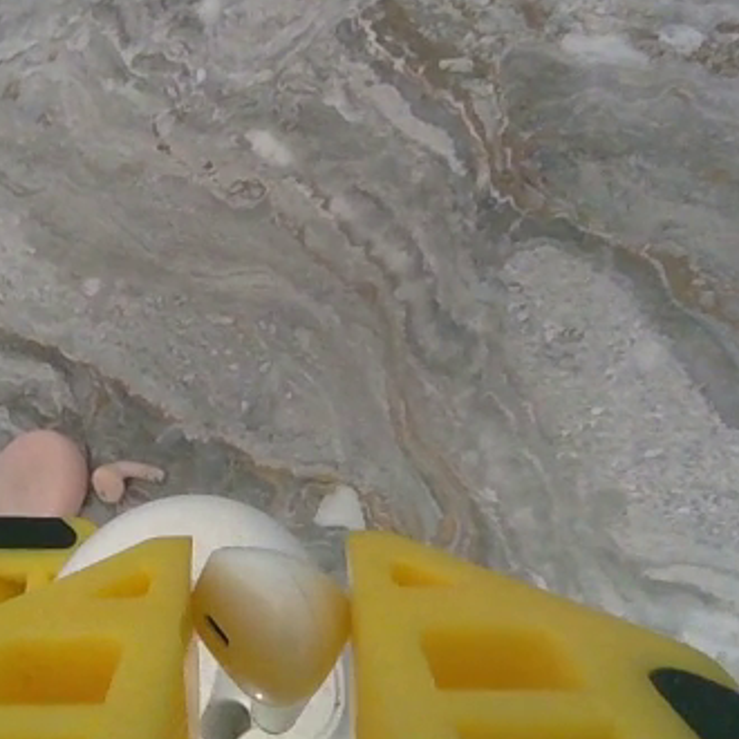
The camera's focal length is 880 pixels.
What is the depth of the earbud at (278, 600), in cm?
9.1
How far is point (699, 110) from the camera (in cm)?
33.9
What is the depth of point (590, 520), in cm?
29.7
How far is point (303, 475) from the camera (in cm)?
35.2
